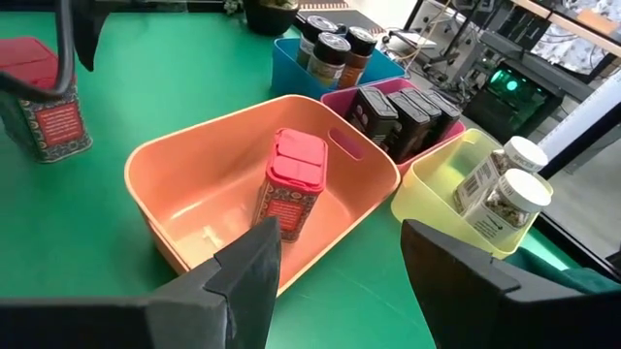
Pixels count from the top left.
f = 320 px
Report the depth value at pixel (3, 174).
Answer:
26.6cm
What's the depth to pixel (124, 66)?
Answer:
40.8cm
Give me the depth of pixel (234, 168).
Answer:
32.0cm
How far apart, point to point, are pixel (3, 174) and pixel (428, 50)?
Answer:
349.4cm
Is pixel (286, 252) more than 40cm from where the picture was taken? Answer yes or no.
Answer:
no
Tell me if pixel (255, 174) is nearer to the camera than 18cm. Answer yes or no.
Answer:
no
